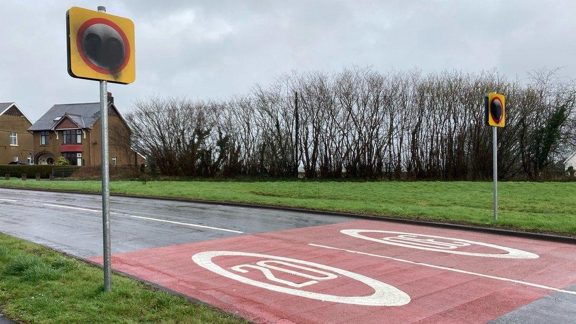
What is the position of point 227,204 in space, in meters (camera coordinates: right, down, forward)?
(-2.65, 1.86, 18.77)

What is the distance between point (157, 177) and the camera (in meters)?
40.3

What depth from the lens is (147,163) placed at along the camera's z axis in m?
41.8

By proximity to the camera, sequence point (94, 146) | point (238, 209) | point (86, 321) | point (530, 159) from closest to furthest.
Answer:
point (86, 321), point (238, 209), point (530, 159), point (94, 146)

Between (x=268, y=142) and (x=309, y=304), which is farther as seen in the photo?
(x=268, y=142)

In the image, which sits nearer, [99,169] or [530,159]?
[530,159]

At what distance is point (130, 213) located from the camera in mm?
15391

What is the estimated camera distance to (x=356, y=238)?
1020cm

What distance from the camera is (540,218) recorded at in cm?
1263

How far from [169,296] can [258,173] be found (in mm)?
33787

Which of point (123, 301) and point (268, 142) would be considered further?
point (268, 142)

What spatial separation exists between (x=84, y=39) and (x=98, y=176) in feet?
145

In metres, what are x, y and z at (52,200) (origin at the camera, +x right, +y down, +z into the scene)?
(-11.49, 1.87, 20.84)

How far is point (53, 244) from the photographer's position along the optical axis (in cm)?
958

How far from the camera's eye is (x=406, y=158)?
3456 centimetres

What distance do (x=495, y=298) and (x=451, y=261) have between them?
2.14 meters

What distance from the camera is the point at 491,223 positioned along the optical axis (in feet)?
38.5

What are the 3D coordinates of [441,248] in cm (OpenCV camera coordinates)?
(321, 181, 898)

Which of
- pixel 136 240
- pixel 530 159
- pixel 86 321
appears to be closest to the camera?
pixel 86 321

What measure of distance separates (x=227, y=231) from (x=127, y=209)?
7.26 m

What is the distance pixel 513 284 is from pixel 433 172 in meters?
29.6

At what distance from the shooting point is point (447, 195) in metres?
21.8

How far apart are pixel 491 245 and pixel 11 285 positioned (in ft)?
28.9
